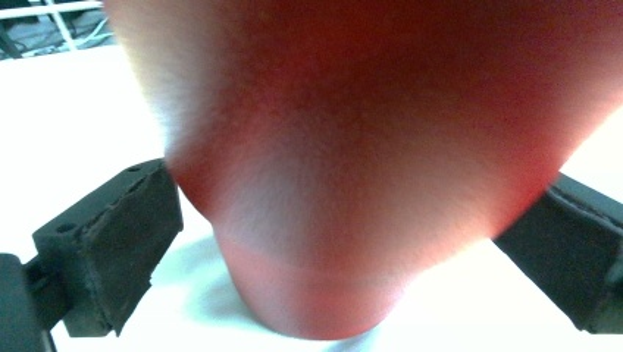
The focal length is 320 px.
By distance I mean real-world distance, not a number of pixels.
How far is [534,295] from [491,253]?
24 millimetres

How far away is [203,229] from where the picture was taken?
0.511 ft

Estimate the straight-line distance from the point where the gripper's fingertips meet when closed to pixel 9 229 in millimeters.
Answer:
166

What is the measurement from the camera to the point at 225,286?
136mm

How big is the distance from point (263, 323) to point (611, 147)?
0.251 meters

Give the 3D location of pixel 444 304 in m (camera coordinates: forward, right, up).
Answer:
(0.135, 0.056, -0.054)

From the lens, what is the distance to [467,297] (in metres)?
0.138

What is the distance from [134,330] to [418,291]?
11.6cm

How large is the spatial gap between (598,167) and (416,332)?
170mm

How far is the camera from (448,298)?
136 millimetres

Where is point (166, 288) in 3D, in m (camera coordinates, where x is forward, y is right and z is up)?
(0.133, -0.061, -0.047)

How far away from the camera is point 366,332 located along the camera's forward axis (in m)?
0.126

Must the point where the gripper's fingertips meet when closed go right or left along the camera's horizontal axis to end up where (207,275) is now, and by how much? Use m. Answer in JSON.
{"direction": "left", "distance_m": 0.055}

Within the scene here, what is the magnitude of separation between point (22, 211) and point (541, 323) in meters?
0.253

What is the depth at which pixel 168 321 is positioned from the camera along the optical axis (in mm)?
124

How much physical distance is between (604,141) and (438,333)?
7.80 inches

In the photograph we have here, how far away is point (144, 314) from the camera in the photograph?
0.126m

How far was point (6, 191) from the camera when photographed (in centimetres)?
17.2

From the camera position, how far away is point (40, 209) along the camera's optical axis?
6.57 inches

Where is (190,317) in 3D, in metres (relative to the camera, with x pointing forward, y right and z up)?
(0.125, -0.048, -0.056)

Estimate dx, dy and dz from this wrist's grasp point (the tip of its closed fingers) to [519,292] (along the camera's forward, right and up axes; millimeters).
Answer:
(28, 84, -45)
